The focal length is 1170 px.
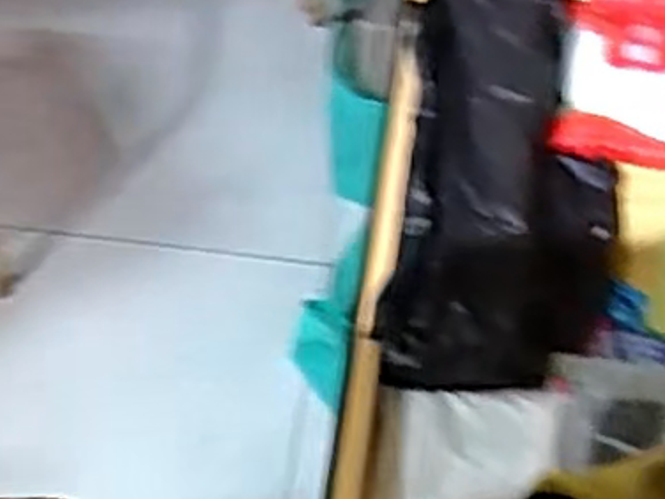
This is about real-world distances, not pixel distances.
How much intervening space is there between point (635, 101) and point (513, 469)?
1.110ft

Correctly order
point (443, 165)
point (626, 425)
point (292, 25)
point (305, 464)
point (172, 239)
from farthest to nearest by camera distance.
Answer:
point (292, 25)
point (172, 239)
point (305, 464)
point (443, 165)
point (626, 425)

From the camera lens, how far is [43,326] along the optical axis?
1.60 m

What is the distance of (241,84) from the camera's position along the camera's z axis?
5.857ft

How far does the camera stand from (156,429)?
152.0 centimetres

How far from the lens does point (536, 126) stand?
0.94 meters

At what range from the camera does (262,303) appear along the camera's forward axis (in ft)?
5.23

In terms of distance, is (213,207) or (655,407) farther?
(213,207)

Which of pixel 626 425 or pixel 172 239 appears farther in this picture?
pixel 172 239

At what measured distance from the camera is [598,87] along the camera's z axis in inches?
38.02

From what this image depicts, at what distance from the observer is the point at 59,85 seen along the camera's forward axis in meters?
1.82

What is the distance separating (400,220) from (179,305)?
0.77 meters

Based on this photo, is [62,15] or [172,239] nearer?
[172,239]

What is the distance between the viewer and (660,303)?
0.87m

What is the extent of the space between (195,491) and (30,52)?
778 millimetres

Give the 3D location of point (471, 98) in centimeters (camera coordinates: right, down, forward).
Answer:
(11.2, -12.2, 93.9)

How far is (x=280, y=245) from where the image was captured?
1.64 meters

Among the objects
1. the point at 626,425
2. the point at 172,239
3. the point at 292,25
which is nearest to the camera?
the point at 626,425

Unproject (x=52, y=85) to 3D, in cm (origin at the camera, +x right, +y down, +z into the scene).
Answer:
(-42.9, -25.1, 182.2)

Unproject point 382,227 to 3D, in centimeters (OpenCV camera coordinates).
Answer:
(3.8, -1.7, 87.5)

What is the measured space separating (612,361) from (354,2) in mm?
848

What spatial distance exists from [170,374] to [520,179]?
30.35 inches

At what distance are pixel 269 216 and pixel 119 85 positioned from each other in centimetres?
35.0
